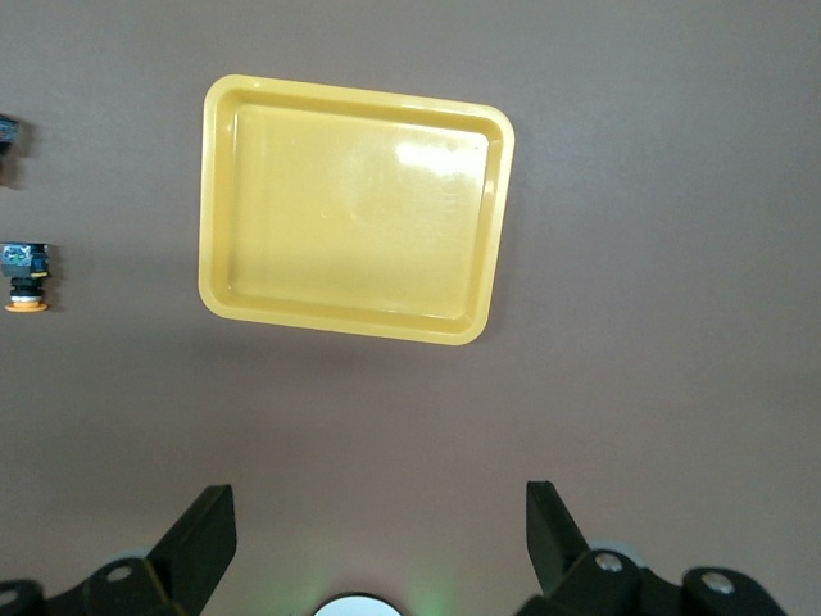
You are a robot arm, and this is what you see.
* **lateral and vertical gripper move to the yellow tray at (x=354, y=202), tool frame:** 52 mm left and 135 mm up.
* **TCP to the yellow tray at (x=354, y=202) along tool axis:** 419 mm.
